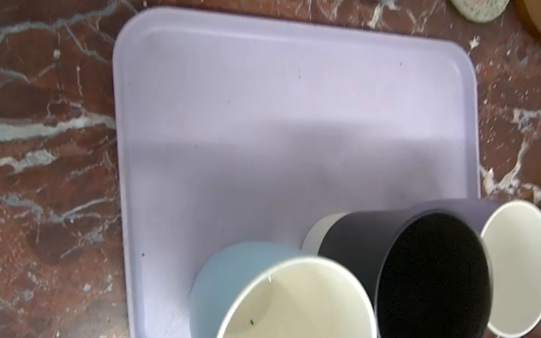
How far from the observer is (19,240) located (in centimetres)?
21.5

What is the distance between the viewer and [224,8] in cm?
26.2

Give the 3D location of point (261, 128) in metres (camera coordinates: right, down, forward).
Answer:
(-0.006, -0.027, 0.268)

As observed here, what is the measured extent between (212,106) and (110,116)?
6.4 centimetres

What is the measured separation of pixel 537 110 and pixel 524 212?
197mm

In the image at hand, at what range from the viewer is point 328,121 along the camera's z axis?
28.9 cm

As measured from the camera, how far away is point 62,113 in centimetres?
22.4

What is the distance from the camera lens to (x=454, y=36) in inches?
13.67

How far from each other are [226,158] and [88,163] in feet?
0.279

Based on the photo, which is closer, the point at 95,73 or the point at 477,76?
the point at 95,73

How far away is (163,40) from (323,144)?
0.133 meters

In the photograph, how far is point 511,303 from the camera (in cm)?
26.6

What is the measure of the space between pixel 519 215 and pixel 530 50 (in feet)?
0.734

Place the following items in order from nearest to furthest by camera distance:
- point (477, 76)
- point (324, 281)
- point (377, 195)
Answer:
point (324, 281)
point (377, 195)
point (477, 76)

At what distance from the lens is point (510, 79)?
0.377 meters

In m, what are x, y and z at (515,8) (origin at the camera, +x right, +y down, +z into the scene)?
(0.259, -0.158, 0.381)

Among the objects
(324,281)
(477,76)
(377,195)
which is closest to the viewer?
(324,281)

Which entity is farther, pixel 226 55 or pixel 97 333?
pixel 226 55

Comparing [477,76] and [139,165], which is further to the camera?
[477,76]

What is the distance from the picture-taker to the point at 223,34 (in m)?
0.257

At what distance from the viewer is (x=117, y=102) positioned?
0.725 feet

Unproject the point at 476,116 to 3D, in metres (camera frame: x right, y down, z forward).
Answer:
(0.193, -0.046, 0.336)

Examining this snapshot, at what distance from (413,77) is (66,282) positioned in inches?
11.87
